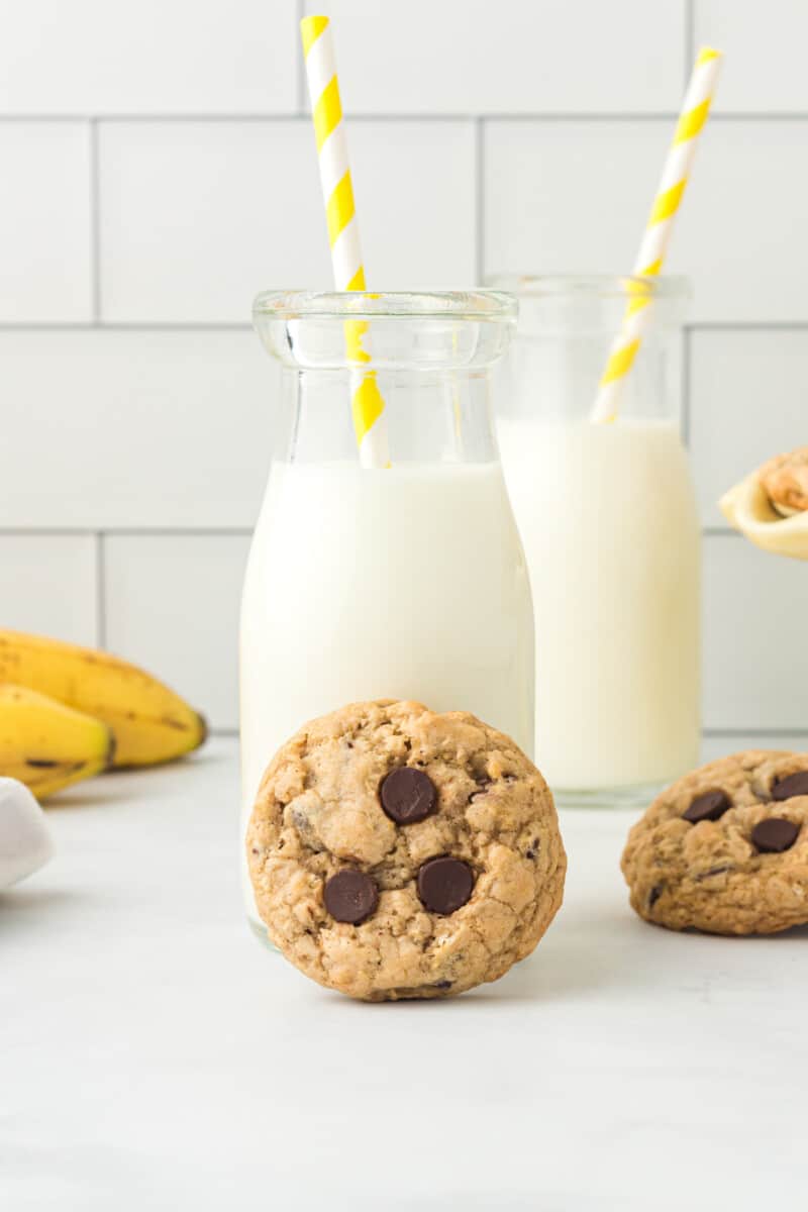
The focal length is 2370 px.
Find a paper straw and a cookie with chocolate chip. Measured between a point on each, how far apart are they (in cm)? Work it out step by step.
Paper straw: pixel (344, 228), depth ≈ 51.7 cm
Cookie with chocolate chip: pixel (405, 850), depth ≈ 48.2 cm
Offset across the image ≈ 13.3 cm
Depth offset = 51.7 - 48.2 = 3.5 cm
Distance = √(offset across the image² + depth offset²) = √(13.3² + 3.5²) = 13.8 cm
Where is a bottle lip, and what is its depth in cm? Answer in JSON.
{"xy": [388, 304], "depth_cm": 49.5}
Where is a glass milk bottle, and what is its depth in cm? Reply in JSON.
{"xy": [387, 529], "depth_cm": 50.7}
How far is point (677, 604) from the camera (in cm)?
67.3
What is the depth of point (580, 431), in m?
0.658
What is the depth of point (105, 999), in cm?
49.3
